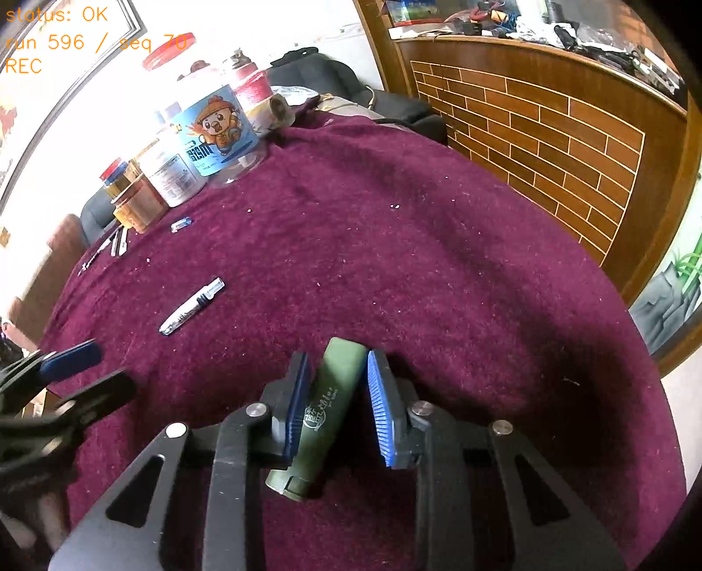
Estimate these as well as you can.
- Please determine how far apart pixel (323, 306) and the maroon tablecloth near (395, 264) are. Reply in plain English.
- Roughly 4.8 centimetres in a straight line.
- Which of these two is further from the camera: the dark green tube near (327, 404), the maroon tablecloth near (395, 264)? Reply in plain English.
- The maroon tablecloth is further.
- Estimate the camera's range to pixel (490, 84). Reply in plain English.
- Approximately 49.8 centimetres.
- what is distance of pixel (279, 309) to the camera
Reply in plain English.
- Roughly 16.2 centimetres from the viewpoint.
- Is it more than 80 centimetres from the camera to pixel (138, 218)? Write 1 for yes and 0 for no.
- 0
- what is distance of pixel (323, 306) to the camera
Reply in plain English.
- 15.3 centimetres from the camera.
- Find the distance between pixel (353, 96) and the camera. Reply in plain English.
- Somewhere near 109.5 centimetres.
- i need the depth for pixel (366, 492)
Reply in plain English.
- Roughly 8.8 centimetres from the viewpoint.
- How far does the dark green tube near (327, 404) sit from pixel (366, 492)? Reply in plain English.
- Around 4.3 centimetres.
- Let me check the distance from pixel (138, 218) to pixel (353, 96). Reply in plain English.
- roughly 119.4 centimetres
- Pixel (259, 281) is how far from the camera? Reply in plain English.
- The depth is 18.4 centimetres.
